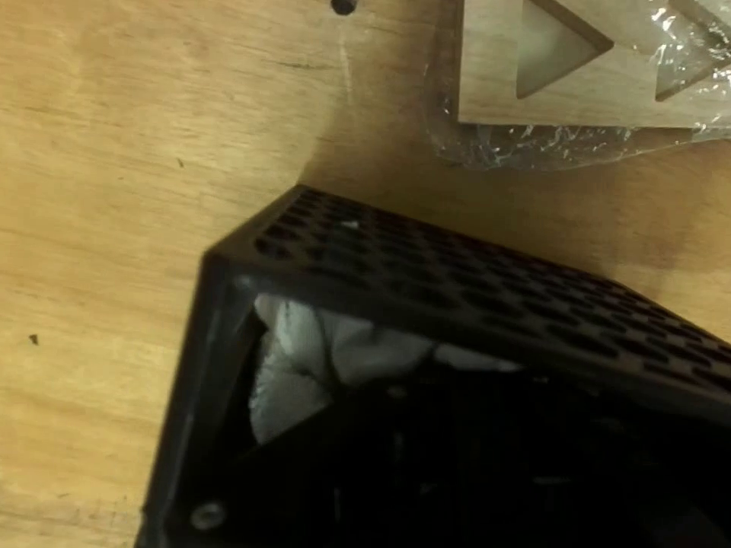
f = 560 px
Where along the depth axis is the spot at (683,288), counting from the camera?
=> 0.226 m.
What's the camera's distance to the spot at (700,25)?
=> 0.185 m.
The spot at (308,29) to the spot at (617,391), how far?
=> 0.162 m.
Which object has the greater depth, the spot at (617,391) or the spot at (308,29)?
=> The spot at (308,29).
How far is the spot at (173,230) from where the picture was taken?
=> 0.218 m.
How far into the scene is the spot at (225,173), counting from the camera?
=> 0.213 m.
Roughly how far is the spot at (225,173) from the spot at (700,25) in the actual scene?
=> 0.173 m.
